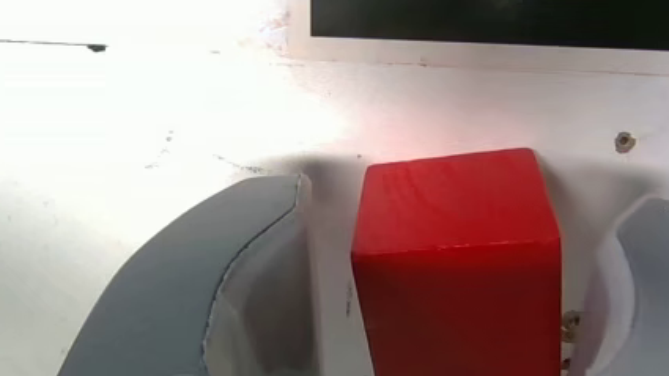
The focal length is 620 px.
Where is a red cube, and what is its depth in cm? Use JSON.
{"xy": [455, 244], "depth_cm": 11.4}
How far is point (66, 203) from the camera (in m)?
0.175
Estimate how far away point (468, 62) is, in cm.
13.5
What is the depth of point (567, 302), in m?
0.163
